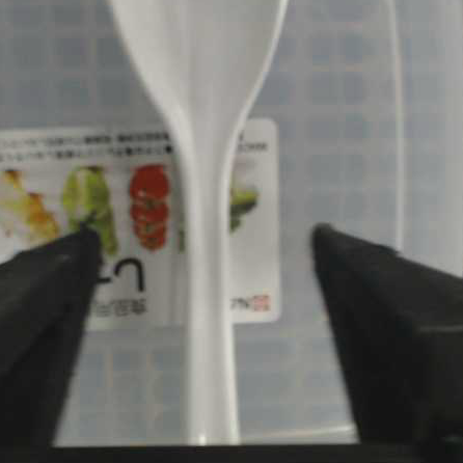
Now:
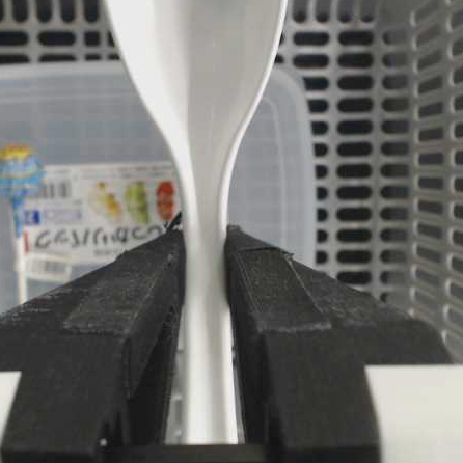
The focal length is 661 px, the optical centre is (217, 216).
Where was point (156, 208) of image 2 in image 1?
[130, 220]
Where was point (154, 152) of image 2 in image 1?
[122, 106]
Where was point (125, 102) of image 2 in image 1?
out of view
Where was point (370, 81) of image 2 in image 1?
out of view
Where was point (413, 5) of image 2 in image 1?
out of view
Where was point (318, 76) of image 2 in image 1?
out of view
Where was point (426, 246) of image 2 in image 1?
out of view
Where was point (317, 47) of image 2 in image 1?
out of view
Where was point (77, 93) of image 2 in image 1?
out of view
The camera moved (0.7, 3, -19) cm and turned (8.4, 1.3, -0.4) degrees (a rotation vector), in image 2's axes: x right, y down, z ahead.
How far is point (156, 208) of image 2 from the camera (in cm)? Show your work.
Match in image 1: (130, 220)
Lens distortion: small
Corrected for the turn = (130, 220) rotated by (-8.4, -1.3, 0.4) degrees = (113, 317)
Shift in y = 317 - 208 = 109 px
Pixels from centre = 317 - 216 = 101 px
Depth = (focal length × move down - pixels from centre × move ahead) / shift = (661 × 3 - 101 × (-19)) / 109 = (1983 - (-1919)) / 109 = 3902 / 109 = 35.8 cm
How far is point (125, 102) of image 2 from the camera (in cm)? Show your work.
Match in image 1: out of view, so can't triangulate
Estimated depth ≈ 35.1 cm
